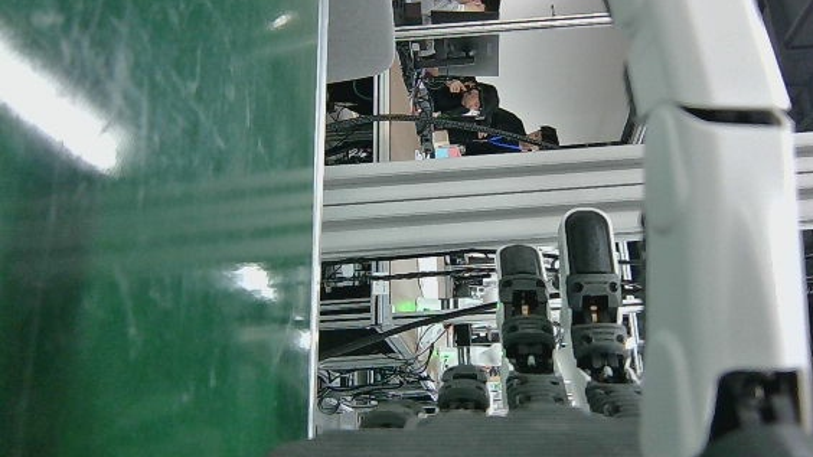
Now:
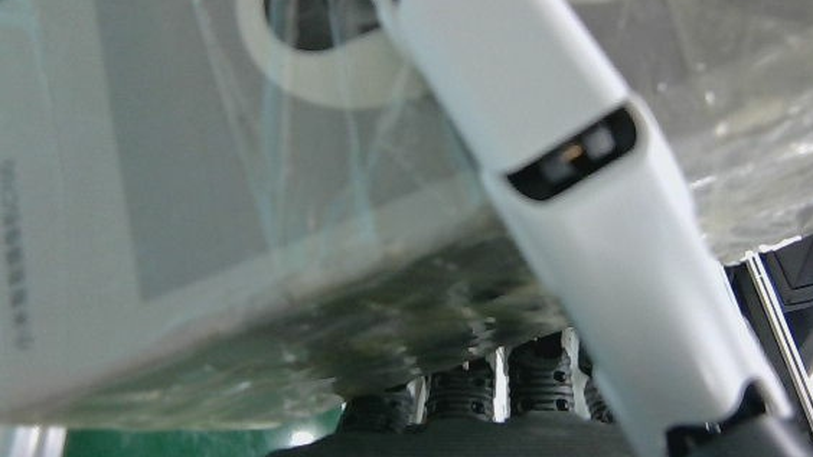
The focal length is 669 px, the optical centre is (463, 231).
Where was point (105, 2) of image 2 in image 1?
out of view
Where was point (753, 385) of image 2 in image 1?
on the gripper
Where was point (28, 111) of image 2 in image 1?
out of view
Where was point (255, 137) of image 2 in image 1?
out of view
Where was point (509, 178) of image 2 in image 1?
moved
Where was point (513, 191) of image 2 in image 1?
moved
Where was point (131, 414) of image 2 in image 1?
out of view
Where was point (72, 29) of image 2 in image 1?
out of view
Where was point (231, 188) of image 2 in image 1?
out of view
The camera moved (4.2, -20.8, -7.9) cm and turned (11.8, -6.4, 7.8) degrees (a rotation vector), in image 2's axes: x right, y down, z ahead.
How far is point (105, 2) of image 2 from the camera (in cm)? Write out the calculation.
Match in image 1: out of view, so can't triangulate
Depth by eye ≈ 11.9 cm
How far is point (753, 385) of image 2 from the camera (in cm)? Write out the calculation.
Match in image 1: it moves with the camera, so can't triangulate
Depth by eye ≈ 7.6 cm
